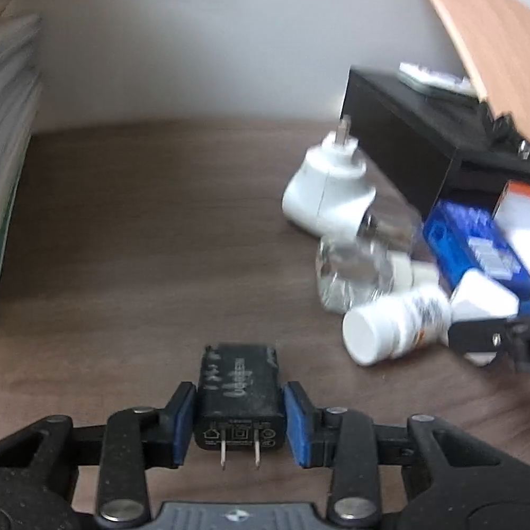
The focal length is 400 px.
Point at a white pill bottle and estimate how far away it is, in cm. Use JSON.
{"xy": [384, 329], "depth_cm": 18.5}
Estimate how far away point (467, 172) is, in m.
0.266
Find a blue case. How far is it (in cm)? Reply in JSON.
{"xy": [463, 235], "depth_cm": 24.2}
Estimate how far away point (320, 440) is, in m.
0.101
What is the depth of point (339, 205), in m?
0.243
